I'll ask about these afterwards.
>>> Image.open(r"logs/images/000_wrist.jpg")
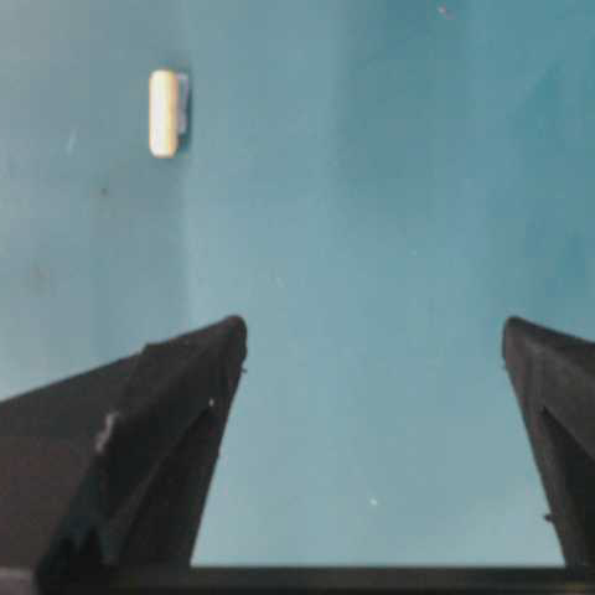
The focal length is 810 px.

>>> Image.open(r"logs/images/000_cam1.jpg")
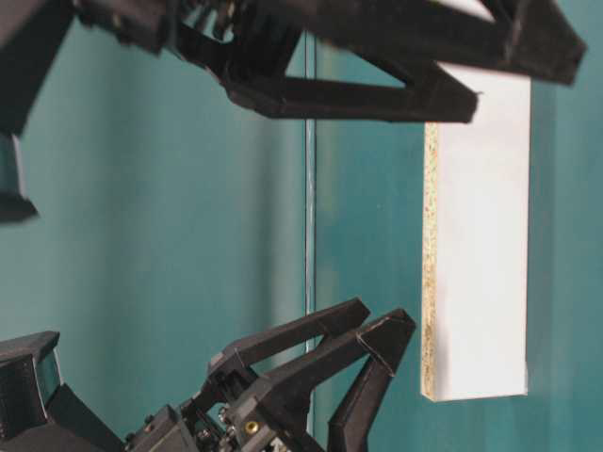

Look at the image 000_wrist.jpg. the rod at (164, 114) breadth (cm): 1.2
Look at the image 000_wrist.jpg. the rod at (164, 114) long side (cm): 2.5
